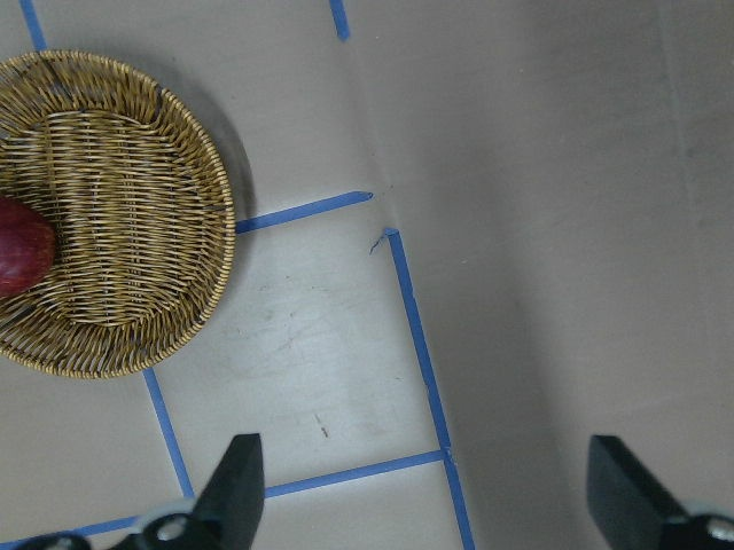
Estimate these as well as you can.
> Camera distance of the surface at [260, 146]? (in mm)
The surface at [260, 146] sits about 430 millimeters away.
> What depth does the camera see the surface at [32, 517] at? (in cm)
Roughly 50.4 centimeters from the viewpoint.
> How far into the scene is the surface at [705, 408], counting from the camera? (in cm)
I'd estimate 46.3 centimeters.
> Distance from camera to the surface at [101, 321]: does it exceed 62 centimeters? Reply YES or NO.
NO
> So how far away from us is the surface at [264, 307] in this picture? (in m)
It's 0.457 meters away.
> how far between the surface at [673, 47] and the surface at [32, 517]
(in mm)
I'd say 691 millimeters.
